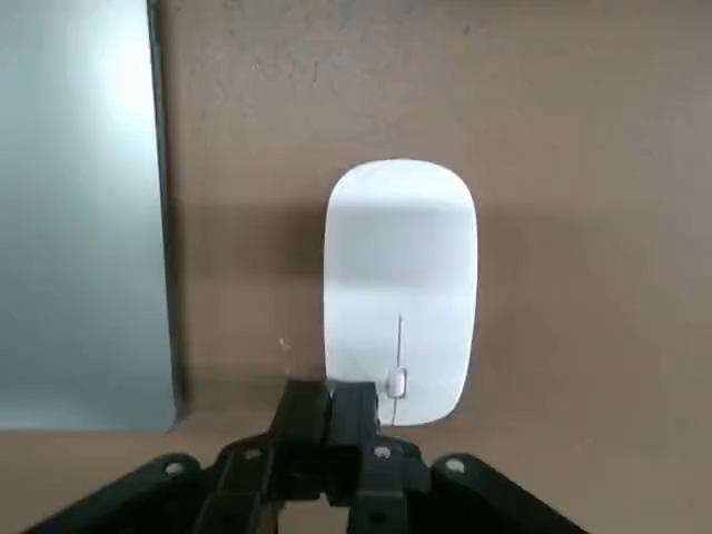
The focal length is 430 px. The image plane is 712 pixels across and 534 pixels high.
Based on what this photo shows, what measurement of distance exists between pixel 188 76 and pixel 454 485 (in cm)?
16.1

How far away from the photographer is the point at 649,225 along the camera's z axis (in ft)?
0.58

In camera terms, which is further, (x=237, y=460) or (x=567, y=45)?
(x=567, y=45)

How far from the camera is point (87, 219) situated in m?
0.17

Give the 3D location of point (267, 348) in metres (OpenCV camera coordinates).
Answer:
(-0.040, 0.033, 0.186)

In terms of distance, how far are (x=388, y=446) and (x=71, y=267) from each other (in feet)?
0.47

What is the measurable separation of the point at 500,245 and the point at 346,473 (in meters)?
0.11

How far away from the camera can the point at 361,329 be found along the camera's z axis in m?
0.17

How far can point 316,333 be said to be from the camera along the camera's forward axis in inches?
7.28

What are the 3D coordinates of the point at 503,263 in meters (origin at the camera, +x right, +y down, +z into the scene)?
(0.060, -0.004, 0.179)

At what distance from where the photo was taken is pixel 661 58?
0.16 m

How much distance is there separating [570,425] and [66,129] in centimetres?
24.4

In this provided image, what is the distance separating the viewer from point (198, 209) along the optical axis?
0.17m

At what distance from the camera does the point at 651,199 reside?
0.17 m

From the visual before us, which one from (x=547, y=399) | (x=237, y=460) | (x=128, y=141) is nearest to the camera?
(x=237, y=460)

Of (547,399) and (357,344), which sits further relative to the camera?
(547,399)

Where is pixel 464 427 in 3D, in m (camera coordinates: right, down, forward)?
(0.048, 0.072, 0.197)

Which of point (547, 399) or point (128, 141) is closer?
point (128, 141)

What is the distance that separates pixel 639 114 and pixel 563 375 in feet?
0.37

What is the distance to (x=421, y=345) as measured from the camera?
17.5 cm

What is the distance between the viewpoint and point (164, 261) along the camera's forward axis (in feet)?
0.56

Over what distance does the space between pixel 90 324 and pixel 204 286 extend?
0.05m

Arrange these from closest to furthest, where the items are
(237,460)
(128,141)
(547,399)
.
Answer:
(237,460)
(128,141)
(547,399)
